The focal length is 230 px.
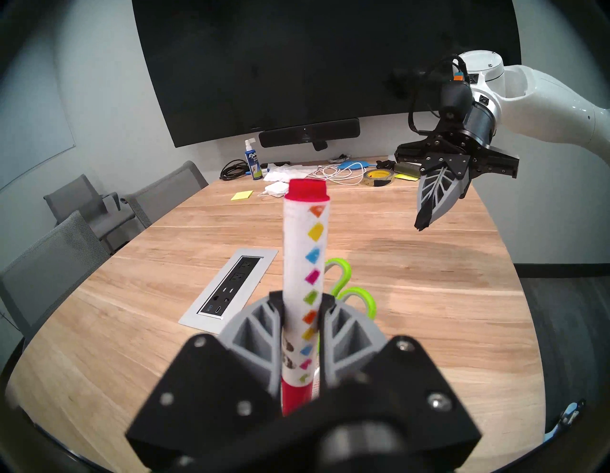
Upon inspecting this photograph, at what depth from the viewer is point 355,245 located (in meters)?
0.545

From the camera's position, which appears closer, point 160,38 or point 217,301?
point 217,301

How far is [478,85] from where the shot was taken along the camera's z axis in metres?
0.249

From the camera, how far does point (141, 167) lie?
1.598 meters

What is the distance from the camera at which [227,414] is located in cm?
5.0

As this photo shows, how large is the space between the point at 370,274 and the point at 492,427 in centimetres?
31.1

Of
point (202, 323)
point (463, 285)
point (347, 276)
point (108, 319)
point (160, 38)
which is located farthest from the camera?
point (160, 38)

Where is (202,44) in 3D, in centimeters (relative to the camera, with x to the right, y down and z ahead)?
(-45.7, -85.7, 90.2)

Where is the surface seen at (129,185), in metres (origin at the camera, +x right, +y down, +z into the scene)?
(-1.449, -0.408, 1.755)

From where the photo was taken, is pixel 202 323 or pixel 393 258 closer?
pixel 202 323

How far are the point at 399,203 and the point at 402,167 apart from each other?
0.247 metres

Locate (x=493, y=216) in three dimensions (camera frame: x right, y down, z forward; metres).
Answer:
(0.967, -0.093, 1.069)

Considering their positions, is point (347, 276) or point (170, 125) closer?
point (347, 276)

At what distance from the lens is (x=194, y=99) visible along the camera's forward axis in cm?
106.8

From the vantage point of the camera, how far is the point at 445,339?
0.316 metres

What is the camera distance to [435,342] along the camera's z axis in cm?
31.5

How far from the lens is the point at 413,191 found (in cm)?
72.7

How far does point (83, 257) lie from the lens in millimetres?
719

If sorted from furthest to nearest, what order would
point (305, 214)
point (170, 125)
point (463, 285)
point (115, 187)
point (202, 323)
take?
point (115, 187), point (170, 125), point (202, 323), point (463, 285), point (305, 214)

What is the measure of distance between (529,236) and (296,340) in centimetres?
154.0

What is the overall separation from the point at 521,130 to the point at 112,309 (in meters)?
0.884

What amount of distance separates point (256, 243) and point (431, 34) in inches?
36.27

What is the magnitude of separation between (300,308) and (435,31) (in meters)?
1.025
